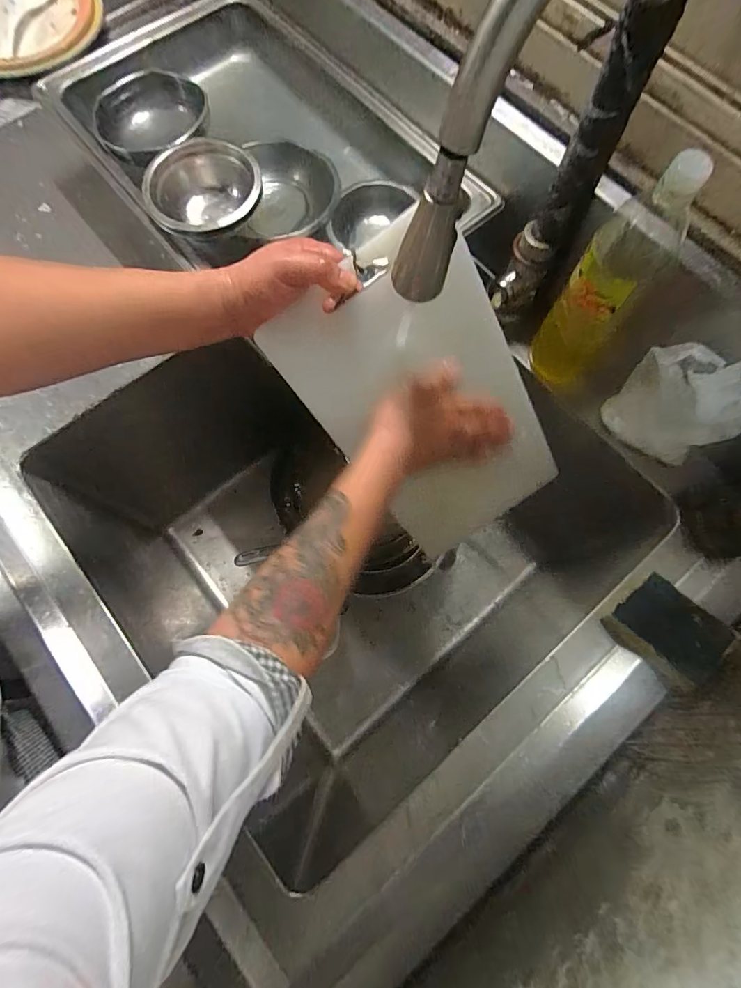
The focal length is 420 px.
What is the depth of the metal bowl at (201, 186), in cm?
50.3
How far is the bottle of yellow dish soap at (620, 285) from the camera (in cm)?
45.6
